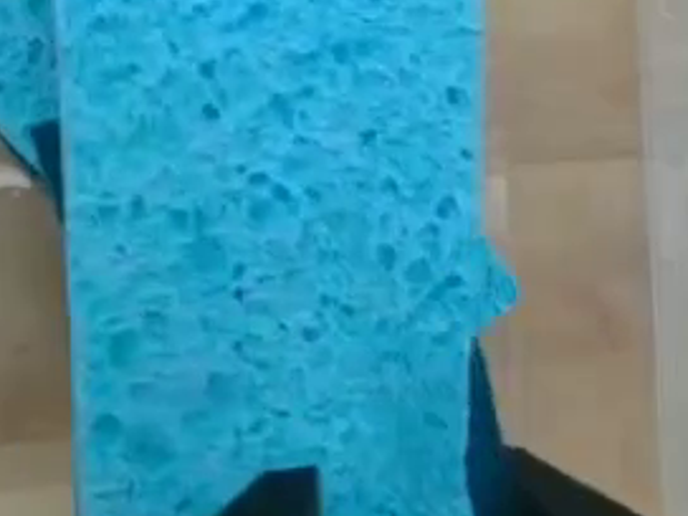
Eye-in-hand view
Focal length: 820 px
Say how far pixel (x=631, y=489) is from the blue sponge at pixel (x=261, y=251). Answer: 15 cm
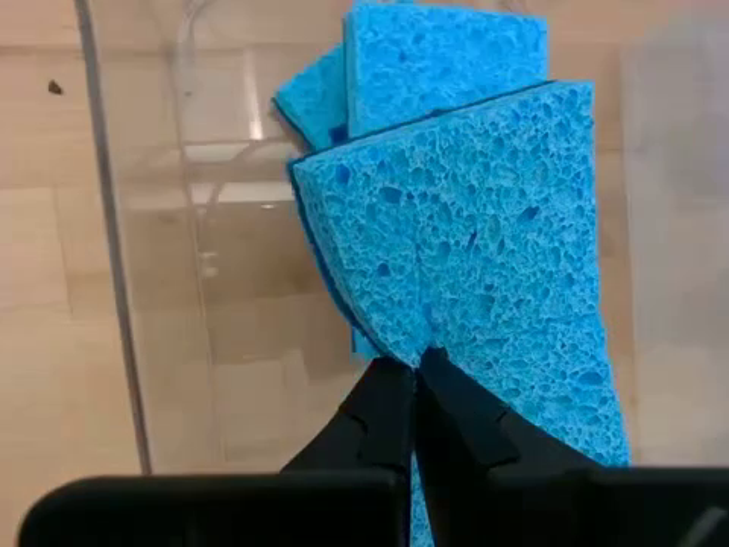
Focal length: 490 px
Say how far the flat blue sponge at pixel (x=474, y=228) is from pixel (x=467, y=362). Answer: 3 cm
